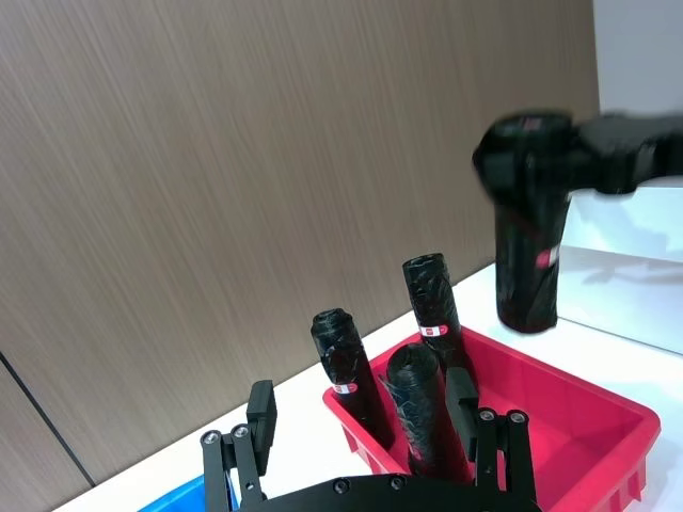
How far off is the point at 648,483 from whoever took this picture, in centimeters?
33.0 cm.
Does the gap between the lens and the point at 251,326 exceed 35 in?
No.
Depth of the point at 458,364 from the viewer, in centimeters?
45.0 cm.
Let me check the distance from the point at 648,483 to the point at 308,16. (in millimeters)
593 mm.
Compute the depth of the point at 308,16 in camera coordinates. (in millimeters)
529 mm.
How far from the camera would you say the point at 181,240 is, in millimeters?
512 mm.
